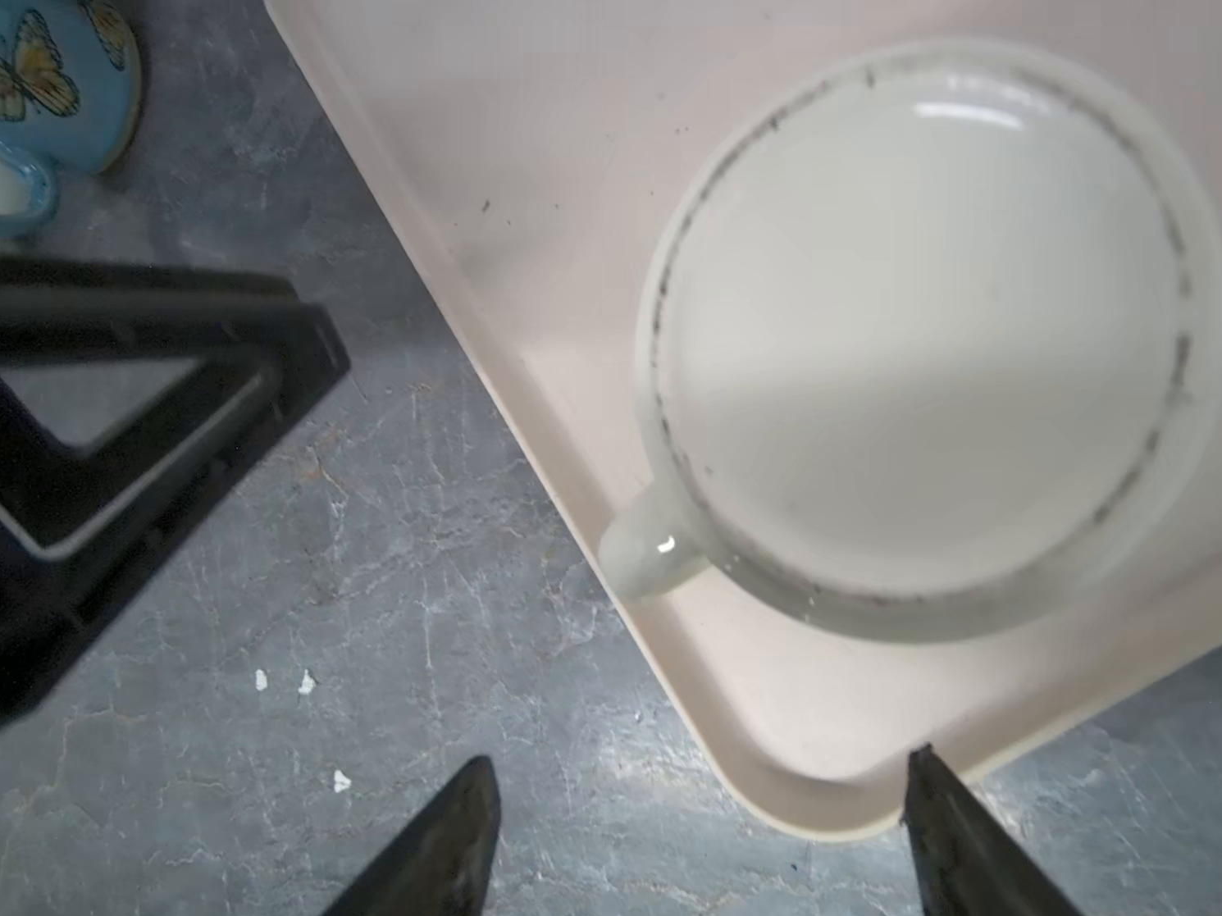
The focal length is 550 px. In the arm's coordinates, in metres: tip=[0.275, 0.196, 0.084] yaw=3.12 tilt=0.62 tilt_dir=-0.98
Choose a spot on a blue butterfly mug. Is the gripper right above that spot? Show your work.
Blue butterfly mug: at (60, 117)
Where the gripper would land: (787, 674)
Error right in the image ≈ -0.339 m
Error up in the image ≈ 0.210 m
Image right, in the arm's axes = (cos(yaw), sin(yaw)) = (cos(3.12), sin(3.12)) = (-1.000, 0.022)
Image up, in the arm's axes = (-sin(yaw), cos(yaw)) = (-0.022, -1.000)
Move = error right × image right + error up × image up = -0.339 × (-1.000, 0.022) + 0.210 × (-0.022, -1.000) = (0.334, -0.217) m
New position = tip + move = (0.275, 0.196) + (0.334, -0.217) = (0.609, -0.021) m
Distance to move = √(0.334² + (-0.217)²) = 0.398 m
Lined up (within 0.02 m)? 0.398 ≥ 0.02, so no
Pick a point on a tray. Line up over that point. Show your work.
Tray: at (530, 125)
Where the gripper would land: (787, 674)
Error right in the image ≈ -0.091 m
Error up in the image ≈ 0.168 m
Image right, in the arm's axes = (cos(yaw), sin(yaw)) = (cos(3.12), sin(3.12)) = (-1.000, 0.022)
Image up, in the arm's axes = (-sin(yaw), cos(yaw)) = (-0.022, -1.000)
Move = error right × image right + error up × image up = -0.091 × (-1.000, 0.022) + 0.168 × (-0.022, -1.000) = (0.087, -0.170) m
New position = tip + move = (0.275, 0.196) + (0.087, -0.170) = (0.362, 0.026) m
Distance to move = √(0.087² + (-0.170)²) = 0.191 m
Lined up already (within 0.02 m)? 0.191 ≥ 0.02, so no
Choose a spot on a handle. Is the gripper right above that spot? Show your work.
Handle: at (43, 196)
Where the gripper would land: (787, 674)
Error right in the image ≈ -0.359 m
Error up in the image ≈ 0.179 m
Image right, in the arm's axes = (cos(yaw), sin(yaw)) = (cos(3.12), sin(3.12)) = (-1.000, 0.022)
Image up, in the arm's axes = (-sin(yaw), cos(yaw)) = (-0.022, -1.000)
Move = error right × image right + error up × image up = -0.359 × (-1.000, 0.022) + 0.179 × (-0.022, -1.000) = (0.355, -0.187) m
New position = tip + move = (0.275, 0.196) + (0.355, -0.187) = (0.630, 0.009) m
Distance to move = √(0.355² + (-0.187)²) = 0.401 m
Lined up (within 0.02 m)? 0.401 ≥ 0.02, so no
